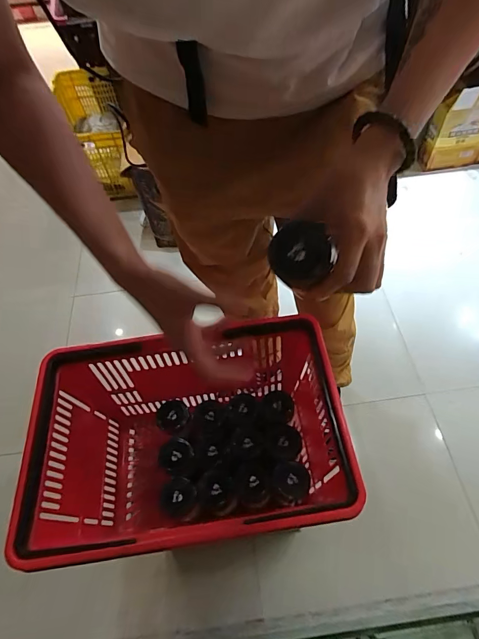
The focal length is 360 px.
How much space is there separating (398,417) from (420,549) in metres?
0.380

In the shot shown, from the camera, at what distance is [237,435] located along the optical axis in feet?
2.182

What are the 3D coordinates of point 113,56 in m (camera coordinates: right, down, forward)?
(-0.155, -0.324, 0.472)

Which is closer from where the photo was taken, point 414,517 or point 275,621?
point 275,621

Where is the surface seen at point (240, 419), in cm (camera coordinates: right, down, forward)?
(0.2, 19.2, 68.1)

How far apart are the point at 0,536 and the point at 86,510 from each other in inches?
55.96

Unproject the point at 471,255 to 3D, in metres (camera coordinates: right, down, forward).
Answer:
(1.084, -0.293, 1.660)

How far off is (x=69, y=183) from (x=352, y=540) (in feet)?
3.645

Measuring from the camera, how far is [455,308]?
1668 millimetres

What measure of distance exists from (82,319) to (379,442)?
1.260 m

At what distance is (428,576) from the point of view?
0.898 meters

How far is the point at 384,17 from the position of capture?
16.99 inches

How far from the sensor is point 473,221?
1816mm

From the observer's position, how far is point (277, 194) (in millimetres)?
577

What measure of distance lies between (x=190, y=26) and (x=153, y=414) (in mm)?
725

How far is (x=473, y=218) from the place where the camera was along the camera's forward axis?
1818mm

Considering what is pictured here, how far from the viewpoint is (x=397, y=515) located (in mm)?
1020

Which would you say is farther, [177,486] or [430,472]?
[430,472]

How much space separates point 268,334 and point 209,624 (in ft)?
2.465

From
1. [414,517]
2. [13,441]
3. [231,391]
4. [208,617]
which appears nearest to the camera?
[231,391]

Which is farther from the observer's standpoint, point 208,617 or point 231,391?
point 208,617

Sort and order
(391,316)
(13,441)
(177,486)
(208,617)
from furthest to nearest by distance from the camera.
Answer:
1. (13,441)
2. (391,316)
3. (208,617)
4. (177,486)

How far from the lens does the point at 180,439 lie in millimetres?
679
